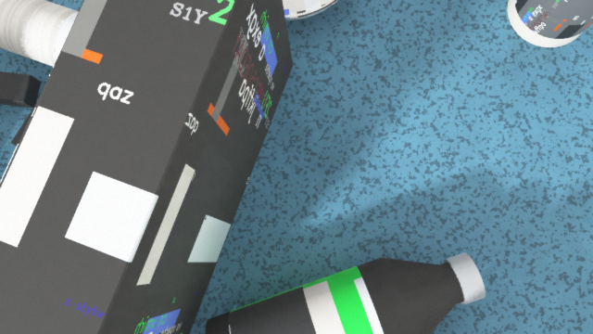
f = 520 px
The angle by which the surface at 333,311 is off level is 21°.
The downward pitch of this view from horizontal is 79°.
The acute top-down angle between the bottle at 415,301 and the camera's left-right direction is 19°.
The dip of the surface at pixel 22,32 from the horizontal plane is 27°.
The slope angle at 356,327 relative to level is 4°.
